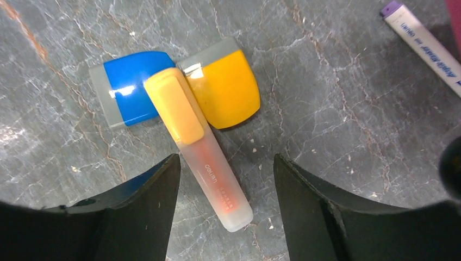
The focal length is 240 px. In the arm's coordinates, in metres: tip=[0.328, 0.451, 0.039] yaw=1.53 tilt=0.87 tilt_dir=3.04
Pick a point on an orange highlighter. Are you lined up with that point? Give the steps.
Orange highlighter: at (198, 148)
Spot straight below the gripper: (226, 156)
Error right in the image ≈ -0.017 m
Error up in the image ≈ 0.006 m
Image right, in the arm's axes = (cos(yaw), sin(yaw)) = (cos(1.53), sin(1.53)) = (0.041, 0.999)
Image up, in the arm's axes = (-sin(yaw), cos(yaw)) = (-0.999, 0.041)
Move = error right × image right + error up × image up = -0.017 × (0.041, 0.999) + 0.006 × (-0.999, 0.041) = (-0.007, -0.017) m
New position = tip + move = (0.328, 0.451) + (-0.007, -0.017) = (0.321, 0.434) m
Distance to move = √((-0.007)² + (-0.017)²) = 0.018 m
Lined up (within 0.02 m)? 0.018 < 0.02, so yes
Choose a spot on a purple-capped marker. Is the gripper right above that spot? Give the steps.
Purple-capped marker: at (421, 38)
Spot straight below the gripper: (226, 156)
Error right in the image ≈ 0.141 m
Error up in the image ≈ 0.084 m
Image right, in the arm's axes = (cos(yaw), sin(yaw)) = (cos(1.53), sin(1.53)) = (0.041, 0.999)
Image up, in the arm's axes = (-sin(yaw), cos(yaw)) = (-0.999, 0.041)
Move = error right × image right + error up × image up = 0.141 × (0.041, 0.999) + 0.084 × (-0.999, 0.041) = (-0.078, 0.144) m
New position = tip + move = (0.328, 0.451) + (-0.078, 0.144) = (0.250, 0.595) m
Distance to move = √((-0.078)² + 0.144²) = 0.164 m
Lined up (within 0.02 m)? 0.164 ≥ 0.02, so no
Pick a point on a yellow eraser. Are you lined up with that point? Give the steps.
Yellow eraser: at (228, 87)
Spot straight below the gripper: (226, 156)
Error right in the image ≈ 0.001 m
Error up in the image ≈ 0.044 m
Image right, in the arm's axes = (cos(yaw), sin(yaw)) = (cos(1.53), sin(1.53)) = (0.041, 0.999)
Image up, in the arm's axes = (-sin(yaw), cos(yaw)) = (-0.999, 0.041)
Move = error right × image right + error up × image up = 0.001 × (0.041, 0.999) + 0.044 × (-0.999, 0.041) = (-0.044, 0.003) m
New position = tip + move = (0.328, 0.451) + (-0.044, 0.003) = (0.284, 0.454) m
Distance to move = √((-0.044)² + 0.003²) = 0.044 m
Lined up (within 0.02 m)? 0.044 ≥ 0.02, so no
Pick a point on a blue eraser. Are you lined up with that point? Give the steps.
Blue eraser: at (126, 89)
Spot straight below the gripper: (226, 156)
Error right in the image ≈ -0.063 m
Error up in the image ≈ 0.042 m
Image right, in the arm's axes = (cos(yaw), sin(yaw)) = (cos(1.53), sin(1.53)) = (0.041, 0.999)
Image up, in the arm's axes = (-sin(yaw), cos(yaw)) = (-0.999, 0.041)
Move = error right × image right + error up × image up = -0.063 × (0.041, 0.999) + 0.042 × (-0.999, 0.041) = (-0.045, -0.061) m
New position = tip + move = (0.328, 0.451) + (-0.045, -0.061) = (0.283, 0.390) m
Distance to move = √((-0.045)² + (-0.061)²) = 0.076 m
Lined up (within 0.02 m)? 0.076 ≥ 0.02, so no
